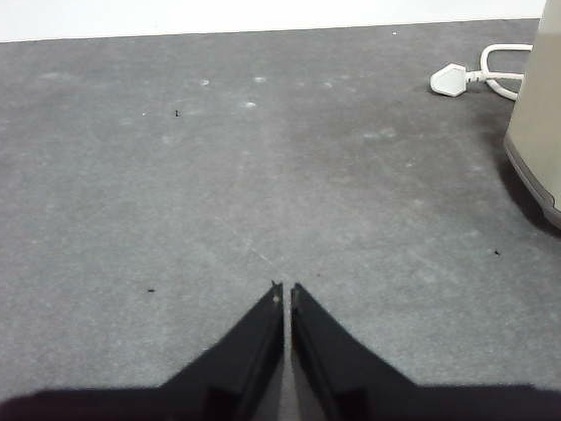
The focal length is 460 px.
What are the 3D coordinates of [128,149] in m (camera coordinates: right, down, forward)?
(-0.135, -0.055, 0.409)

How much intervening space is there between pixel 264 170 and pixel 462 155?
0.17 metres

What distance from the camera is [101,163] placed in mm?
390

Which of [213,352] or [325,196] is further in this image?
[325,196]

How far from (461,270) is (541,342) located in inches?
2.32

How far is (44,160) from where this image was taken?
39.6cm

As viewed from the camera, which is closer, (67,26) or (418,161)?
(418,161)

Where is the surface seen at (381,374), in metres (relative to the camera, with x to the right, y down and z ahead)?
(0.018, 0.029, 0.082)

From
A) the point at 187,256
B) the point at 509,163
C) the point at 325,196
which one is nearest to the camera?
the point at 187,256

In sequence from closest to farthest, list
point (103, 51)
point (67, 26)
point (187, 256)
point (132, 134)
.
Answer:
point (187, 256), point (132, 134), point (103, 51), point (67, 26)

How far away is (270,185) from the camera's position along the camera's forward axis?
1.185 feet

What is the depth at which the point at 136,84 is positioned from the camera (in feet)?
1.74

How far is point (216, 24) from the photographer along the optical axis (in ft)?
2.25

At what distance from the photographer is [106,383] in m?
0.23

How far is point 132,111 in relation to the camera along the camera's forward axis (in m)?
0.47

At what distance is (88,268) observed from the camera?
0.29m

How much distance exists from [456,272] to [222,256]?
14.8 cm

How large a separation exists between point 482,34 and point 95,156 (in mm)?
565

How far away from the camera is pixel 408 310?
0.26 metres

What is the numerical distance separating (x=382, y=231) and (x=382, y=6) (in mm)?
510

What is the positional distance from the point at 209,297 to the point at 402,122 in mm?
277

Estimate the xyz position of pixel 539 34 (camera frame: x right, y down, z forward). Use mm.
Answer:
(184, -125, 322)

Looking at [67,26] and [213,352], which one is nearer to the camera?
[213,352]
